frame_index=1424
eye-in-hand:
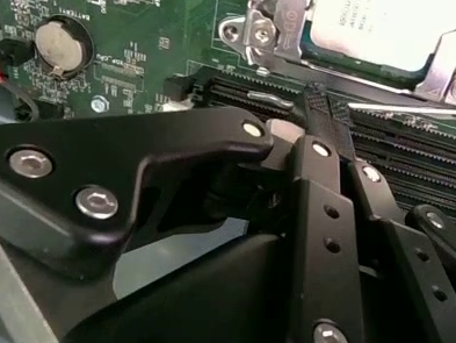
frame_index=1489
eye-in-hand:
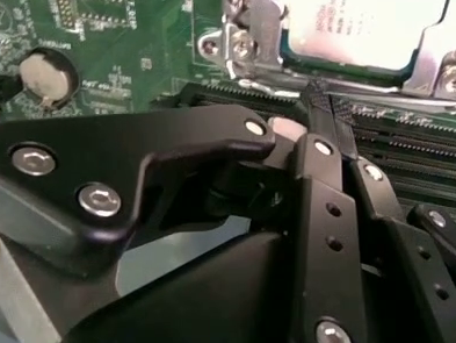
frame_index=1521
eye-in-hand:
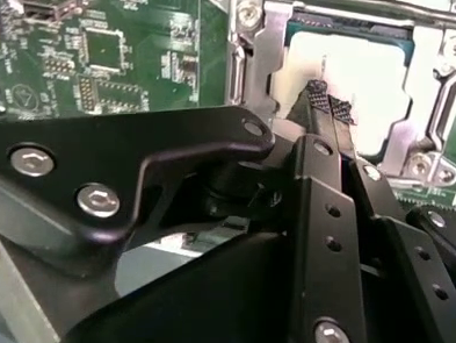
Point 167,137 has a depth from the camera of 95 millimeters.
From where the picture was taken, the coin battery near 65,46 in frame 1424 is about 183 millimeters away.
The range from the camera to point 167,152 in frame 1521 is 92 millimeters.
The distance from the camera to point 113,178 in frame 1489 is 80 millimeters.
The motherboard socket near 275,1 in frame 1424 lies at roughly 146 millimeters from the camera.
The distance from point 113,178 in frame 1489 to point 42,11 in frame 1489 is 121 millimeters.
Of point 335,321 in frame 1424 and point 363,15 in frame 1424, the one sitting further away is point 363,15 in frame 1424.
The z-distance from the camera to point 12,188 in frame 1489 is 70 millimeters.
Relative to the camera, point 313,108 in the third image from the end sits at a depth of 140 millimeters.
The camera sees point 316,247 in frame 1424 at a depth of 79 millimeters.
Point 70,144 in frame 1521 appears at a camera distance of 83 millimeters.
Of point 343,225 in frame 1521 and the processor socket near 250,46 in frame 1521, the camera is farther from the processor socket near 250,46 in frame 1521.
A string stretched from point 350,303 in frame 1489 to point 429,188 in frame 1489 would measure 114 millimeters.
